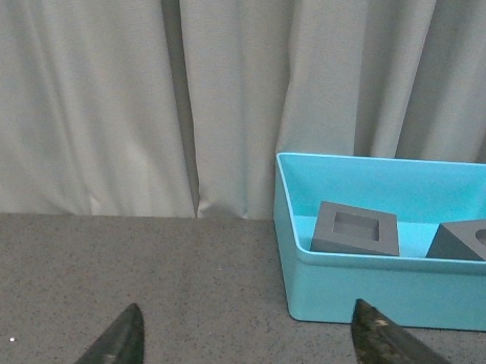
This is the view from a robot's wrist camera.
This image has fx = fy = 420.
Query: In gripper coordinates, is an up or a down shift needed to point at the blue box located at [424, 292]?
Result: Move down.
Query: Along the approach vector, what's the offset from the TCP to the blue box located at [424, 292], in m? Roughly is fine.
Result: Estimated 0.26 meters.
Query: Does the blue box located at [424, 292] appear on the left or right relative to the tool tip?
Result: Right for the blue box located at [424, 292].
